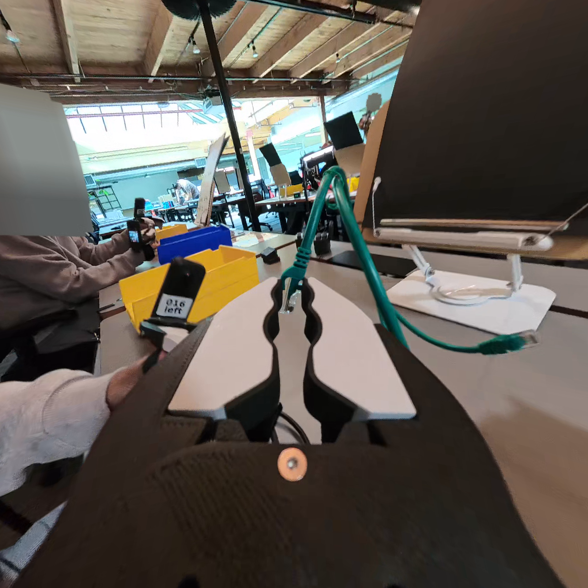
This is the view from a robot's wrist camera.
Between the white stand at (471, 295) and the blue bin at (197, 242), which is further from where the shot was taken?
Comparing how far the blue bin at (197, 242) and the white stand at (471, 295) are from the camera, the farther is the blue bin.

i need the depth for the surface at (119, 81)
The surface at (119, 81) appears at a camera distance of 483.5 centimetres.

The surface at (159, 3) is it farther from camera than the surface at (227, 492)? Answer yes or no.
yes

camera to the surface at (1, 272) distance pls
From the viewpoint of this photo, the surface at (1, 272) is 79.1 centimetres away.

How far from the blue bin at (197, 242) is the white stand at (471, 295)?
The distance of the white stand at (471, 295) from the blue bin at (197, 242) is about 87.8 centimetres.

